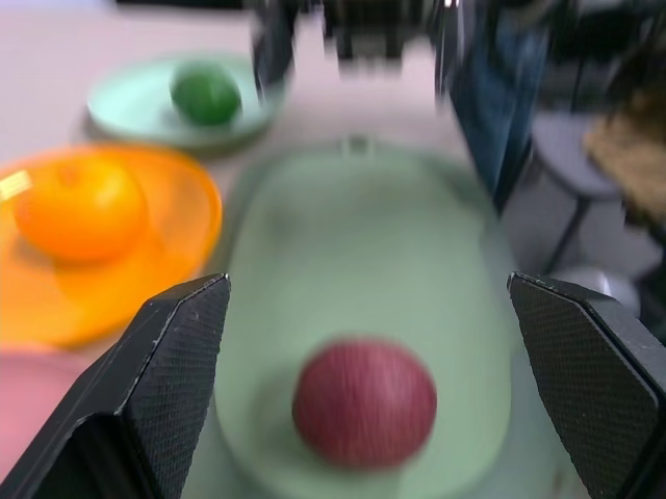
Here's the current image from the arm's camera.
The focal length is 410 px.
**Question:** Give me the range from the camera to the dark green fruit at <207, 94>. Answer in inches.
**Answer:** Approx. 15 in.

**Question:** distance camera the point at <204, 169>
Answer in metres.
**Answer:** Approx. 0.35 m.

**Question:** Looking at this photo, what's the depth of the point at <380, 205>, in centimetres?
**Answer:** Approx. 32 cm.

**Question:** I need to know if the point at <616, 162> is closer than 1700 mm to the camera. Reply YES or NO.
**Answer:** YES.

